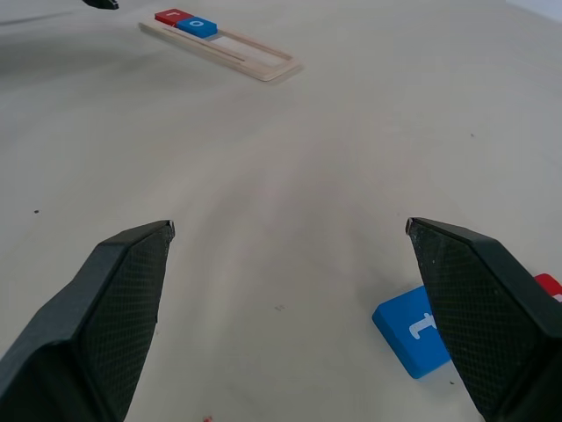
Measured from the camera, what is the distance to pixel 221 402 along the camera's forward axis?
0.123m

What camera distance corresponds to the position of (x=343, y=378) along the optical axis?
0.451 feet

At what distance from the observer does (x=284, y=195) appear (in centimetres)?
20.9

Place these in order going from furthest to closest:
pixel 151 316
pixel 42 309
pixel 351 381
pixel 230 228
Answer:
pixel 230 228, pixel 351 381, pixel 151 316, pixel 42 309

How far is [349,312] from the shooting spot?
0.158 m

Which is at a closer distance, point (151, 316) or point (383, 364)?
point (151, 316)

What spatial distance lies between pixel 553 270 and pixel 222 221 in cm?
18.2

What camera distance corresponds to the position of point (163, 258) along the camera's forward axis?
0.319 ft

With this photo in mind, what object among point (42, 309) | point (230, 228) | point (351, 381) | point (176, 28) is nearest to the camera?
point (42, 309)

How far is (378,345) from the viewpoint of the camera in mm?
148

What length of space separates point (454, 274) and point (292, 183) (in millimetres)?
146

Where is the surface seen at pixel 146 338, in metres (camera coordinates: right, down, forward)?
(-0.030, 0.029, 0.080)

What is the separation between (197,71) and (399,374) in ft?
0.951

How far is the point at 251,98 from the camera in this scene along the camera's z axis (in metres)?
0.290

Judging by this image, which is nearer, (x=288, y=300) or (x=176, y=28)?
(x=288, y=300)

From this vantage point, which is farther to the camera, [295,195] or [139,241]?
[295,195]

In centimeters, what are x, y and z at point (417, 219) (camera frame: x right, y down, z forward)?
(4.3, 0.3, 10.4)

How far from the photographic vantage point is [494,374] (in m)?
0.065

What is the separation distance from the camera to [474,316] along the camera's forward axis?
0.231 ft

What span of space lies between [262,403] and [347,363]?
39 mm

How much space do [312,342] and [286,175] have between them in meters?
0.110

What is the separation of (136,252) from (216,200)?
126 mm

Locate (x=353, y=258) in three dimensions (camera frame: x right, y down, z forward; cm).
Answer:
(4.0, 2.5, 18.0)
